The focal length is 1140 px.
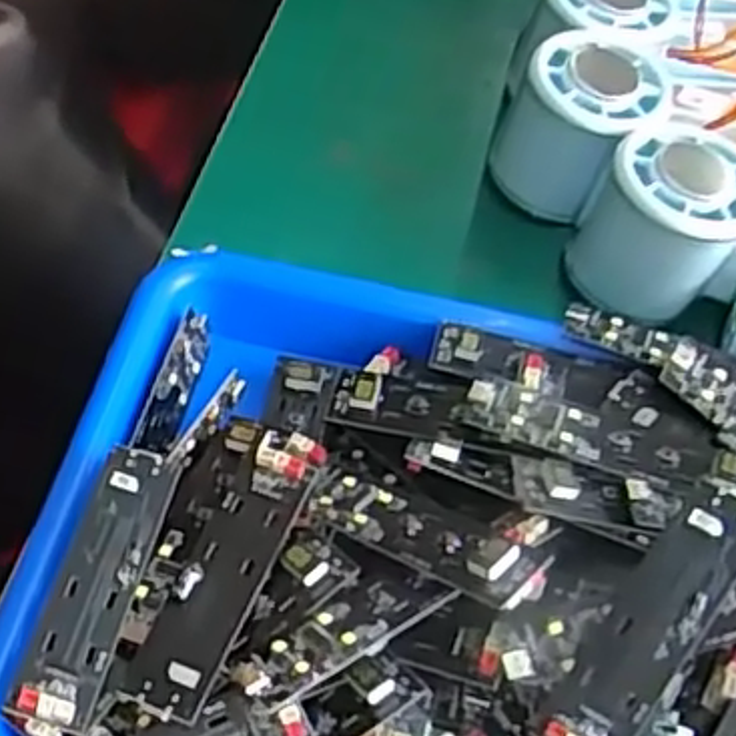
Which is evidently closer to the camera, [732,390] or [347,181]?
[732,390]

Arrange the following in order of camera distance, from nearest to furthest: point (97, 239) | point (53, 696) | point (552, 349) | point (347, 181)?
point (53, 696)
point (552, 349)
point (97, 239)
point (347, 181)

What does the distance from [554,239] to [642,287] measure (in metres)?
0.061

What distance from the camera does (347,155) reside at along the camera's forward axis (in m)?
0.677

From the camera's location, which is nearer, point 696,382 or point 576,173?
point 696,382

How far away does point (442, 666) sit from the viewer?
0.334 meters

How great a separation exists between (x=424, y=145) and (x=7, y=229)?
0.788 feet

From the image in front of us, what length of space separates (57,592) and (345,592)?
0.279 ft

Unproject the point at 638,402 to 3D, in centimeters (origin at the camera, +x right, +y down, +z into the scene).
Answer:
(8.8, 1.2, 39.1)

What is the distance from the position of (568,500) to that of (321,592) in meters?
0.080

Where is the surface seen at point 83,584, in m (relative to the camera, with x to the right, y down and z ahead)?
(-0.084, 0.064, 0.326)

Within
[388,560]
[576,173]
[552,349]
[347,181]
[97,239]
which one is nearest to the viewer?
[388,560]

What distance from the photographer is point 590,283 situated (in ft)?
1.559

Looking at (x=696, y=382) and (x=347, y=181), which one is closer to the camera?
(x=696, y=382)

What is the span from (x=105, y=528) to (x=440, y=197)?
370 millimetres

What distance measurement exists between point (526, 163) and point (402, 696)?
0.256 meters

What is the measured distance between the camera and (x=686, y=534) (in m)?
0.343

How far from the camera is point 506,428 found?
37.7 centimetres

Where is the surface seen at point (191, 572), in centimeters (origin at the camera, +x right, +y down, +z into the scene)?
(-5.2, 6.1, 33.1)

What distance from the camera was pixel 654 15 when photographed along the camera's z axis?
0.511 metres

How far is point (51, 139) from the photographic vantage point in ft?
2.047

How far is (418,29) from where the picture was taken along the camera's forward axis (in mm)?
641

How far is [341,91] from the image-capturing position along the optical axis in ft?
2.180
